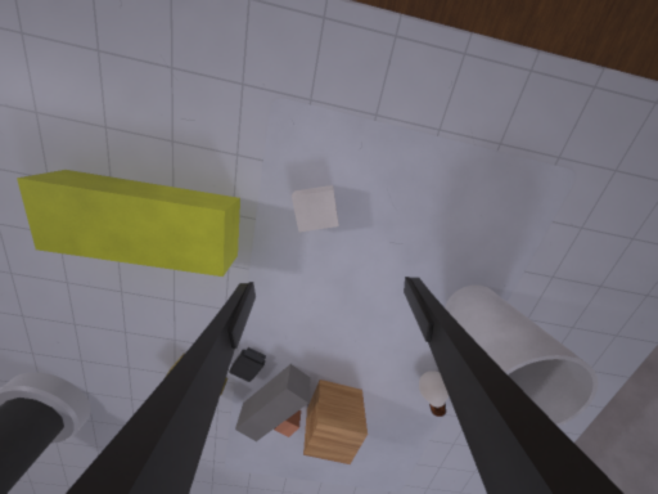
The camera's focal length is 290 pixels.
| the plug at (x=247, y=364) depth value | 29 centimetres. |
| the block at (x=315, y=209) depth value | 22 centimetres. |
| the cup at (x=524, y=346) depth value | 18 centimetres. |
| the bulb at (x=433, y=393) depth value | 28 centimetres. |
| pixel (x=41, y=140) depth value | 22 centimetres. |
